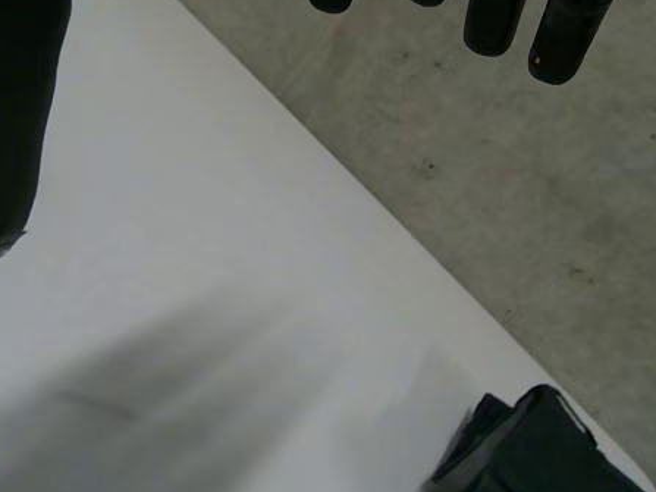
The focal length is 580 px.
Compute the depth of point [430, 265] in camera coordinates.
Answer:
68.5 centimeters
Point [103, 363] vs point [441, 204], which is nearer the lens?
Answer:
point [103, 363]
Point [87, 389] or point [467, 389]: which one is nearer the camera?
Answer:
point [87, 389]
depth from camera for point [238, 138]
Answer:
56.7 centimeters
